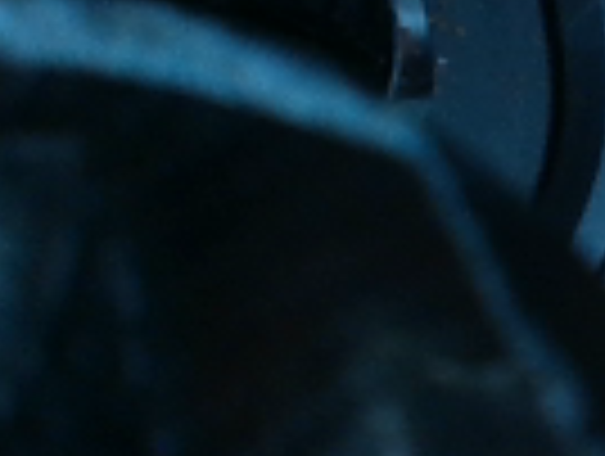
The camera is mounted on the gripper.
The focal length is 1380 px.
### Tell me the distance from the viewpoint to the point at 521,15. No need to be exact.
Measured from the camera, the point at 521,15 is 7 in away.

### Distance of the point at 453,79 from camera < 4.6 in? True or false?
false

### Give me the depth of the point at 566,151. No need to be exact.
The distance between the lens and the point at 566,151 is 7 in.

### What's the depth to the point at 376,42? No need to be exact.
Along the camera's viewing axis, the point at 376,42 is 7 in out.

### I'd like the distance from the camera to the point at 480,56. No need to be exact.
From the look of it, the point at 480,56 is 7 in from the camera.

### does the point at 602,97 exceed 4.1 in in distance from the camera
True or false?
true

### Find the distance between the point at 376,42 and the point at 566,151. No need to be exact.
The straight-line distance between the point at 376,42 and the point at 566,151 is 1 in.

